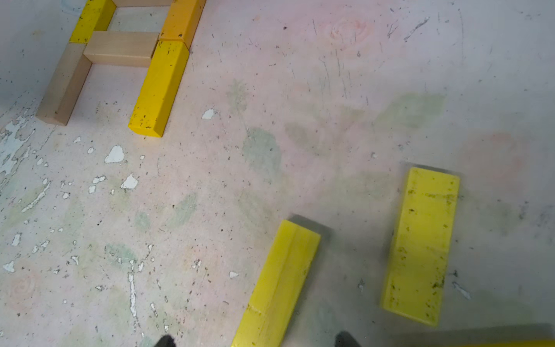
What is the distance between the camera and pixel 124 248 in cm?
21.1

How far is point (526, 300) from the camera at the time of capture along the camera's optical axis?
0.555ft

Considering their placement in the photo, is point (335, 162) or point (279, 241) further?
point (335, 162)

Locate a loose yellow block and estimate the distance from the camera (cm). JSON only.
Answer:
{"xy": [274, 296], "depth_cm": 17.1}

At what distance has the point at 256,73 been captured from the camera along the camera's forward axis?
0.254 metres

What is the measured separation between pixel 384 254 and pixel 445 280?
0.038 meters

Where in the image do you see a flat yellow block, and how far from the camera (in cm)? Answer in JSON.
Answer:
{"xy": [420, 244], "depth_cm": 17.4}

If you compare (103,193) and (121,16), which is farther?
(121,16)

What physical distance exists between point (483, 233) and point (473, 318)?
5.1 cm

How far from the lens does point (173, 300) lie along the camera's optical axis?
192 mm

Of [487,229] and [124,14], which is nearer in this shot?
[487,229]

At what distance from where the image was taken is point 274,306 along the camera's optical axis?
169 mm

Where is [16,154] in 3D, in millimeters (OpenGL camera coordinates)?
(-296, 20, -264)

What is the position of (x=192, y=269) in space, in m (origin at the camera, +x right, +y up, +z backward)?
(-0.069, -0.073, -0.198)

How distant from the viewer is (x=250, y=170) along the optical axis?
221 millimetres

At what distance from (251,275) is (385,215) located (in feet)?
0.345

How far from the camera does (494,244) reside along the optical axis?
7.16 inches

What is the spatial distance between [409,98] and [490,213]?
94 mm

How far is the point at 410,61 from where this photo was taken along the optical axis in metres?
0.235
